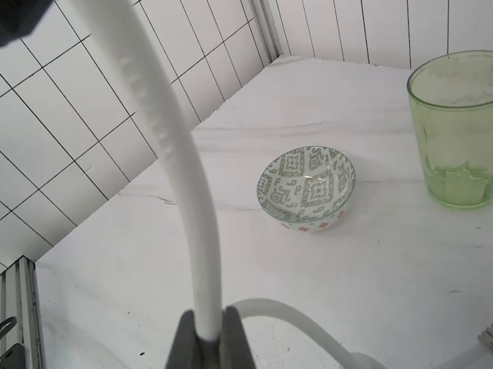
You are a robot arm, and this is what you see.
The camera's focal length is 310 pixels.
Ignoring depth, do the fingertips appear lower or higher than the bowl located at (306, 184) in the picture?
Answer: lower
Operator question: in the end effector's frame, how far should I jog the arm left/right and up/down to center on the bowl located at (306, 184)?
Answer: 0.131 m to the right / 0.144 m down
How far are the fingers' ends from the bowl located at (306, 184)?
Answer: 0.362 m
